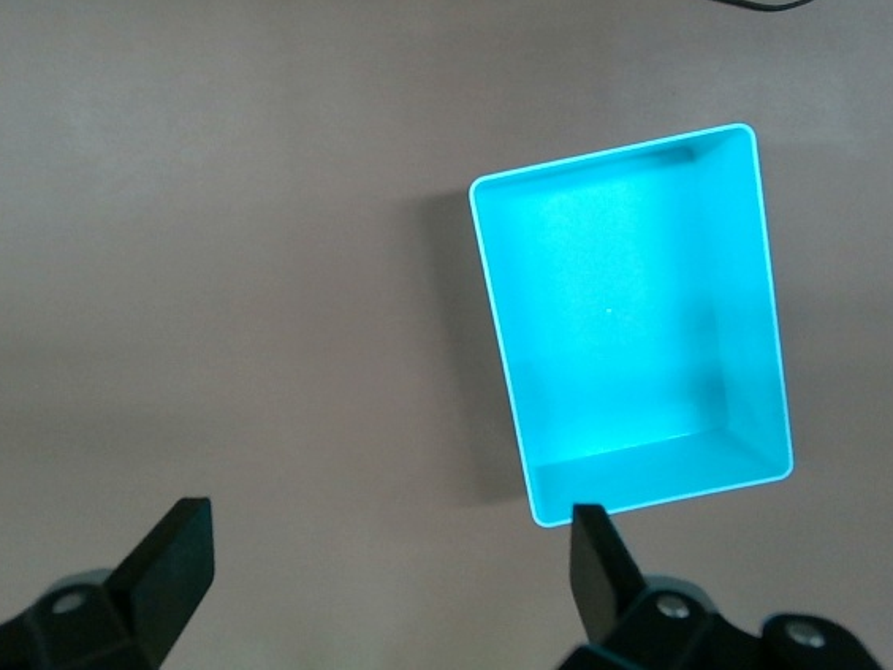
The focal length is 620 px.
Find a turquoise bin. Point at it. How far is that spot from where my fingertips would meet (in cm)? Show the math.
Where the fingertips would meet: pixel (397, 515), depth ≈ 16.4 cm
Turquoise bin: pixel (629, 262), depth ≈ 61.4 cm
Ahead = object depth − fingertip depth = 61.4 − 16.4 = 45.0 cm
Right of the fingertips ≈ 20.3 cm
Down from the fingertips ≈ -9.0 cm
Total distance = √(ahead² + right² + down²) = √(45.0² + 20.3² + (-9.0)²) = 50.2 cm
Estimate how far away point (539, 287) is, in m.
0.62
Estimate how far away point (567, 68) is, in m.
0.59
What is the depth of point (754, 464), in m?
0.57
